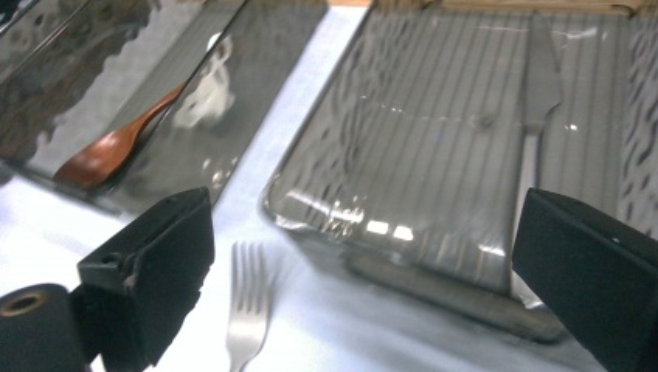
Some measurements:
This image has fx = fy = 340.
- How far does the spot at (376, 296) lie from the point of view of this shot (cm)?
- 18.4 cm
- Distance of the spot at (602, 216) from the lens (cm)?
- 7.4 cm
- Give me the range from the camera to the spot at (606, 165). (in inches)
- 7.6 in
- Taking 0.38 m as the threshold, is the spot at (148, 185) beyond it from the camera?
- No
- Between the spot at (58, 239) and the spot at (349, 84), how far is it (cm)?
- 24.6 cm
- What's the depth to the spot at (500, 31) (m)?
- 0.259 m
